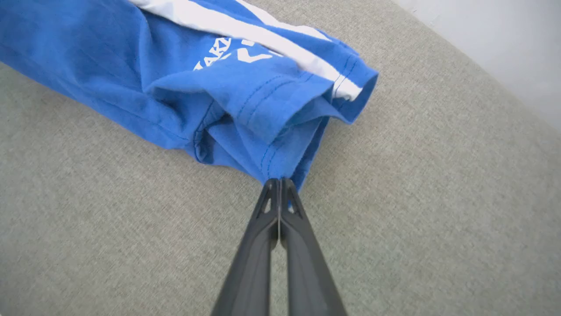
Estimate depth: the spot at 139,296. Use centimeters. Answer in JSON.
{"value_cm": 14.7}
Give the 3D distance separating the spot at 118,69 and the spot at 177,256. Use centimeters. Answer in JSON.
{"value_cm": 13.5}
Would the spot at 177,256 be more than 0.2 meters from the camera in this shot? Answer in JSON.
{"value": false}
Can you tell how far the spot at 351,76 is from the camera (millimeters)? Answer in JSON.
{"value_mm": 140}
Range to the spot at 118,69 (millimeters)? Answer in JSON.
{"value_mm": 143}
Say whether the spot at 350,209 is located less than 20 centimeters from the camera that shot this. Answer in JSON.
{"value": true}
